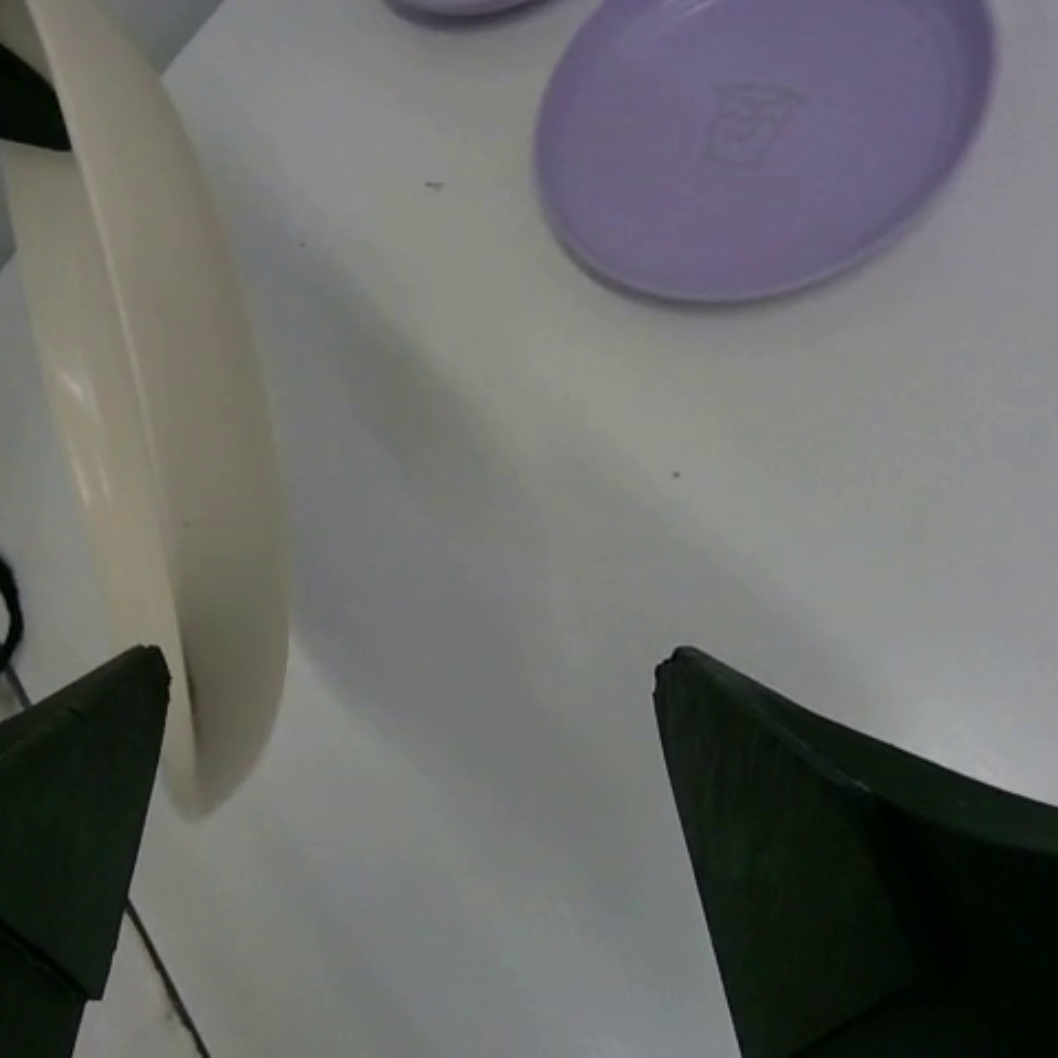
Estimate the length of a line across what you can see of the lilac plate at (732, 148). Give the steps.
Physical size ≈ 20.0 cm
Opposite edges: (536, 150), (966, 150)
Apparent size = 966 − 536 = 430 px
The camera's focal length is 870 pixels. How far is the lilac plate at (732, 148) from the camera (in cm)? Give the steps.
Distance = focal length × physical size ÷ apparent size = 870 × 20.0 ÷ 430 = 40.5 cm
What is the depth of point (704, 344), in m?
0.403
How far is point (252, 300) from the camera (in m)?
0.524
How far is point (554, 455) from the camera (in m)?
0.422
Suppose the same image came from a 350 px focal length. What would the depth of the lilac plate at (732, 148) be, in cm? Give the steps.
Distance = focal length × physical size ÷ apparent size = 350 × 20.0 ÷ 430 = 16.3 cm
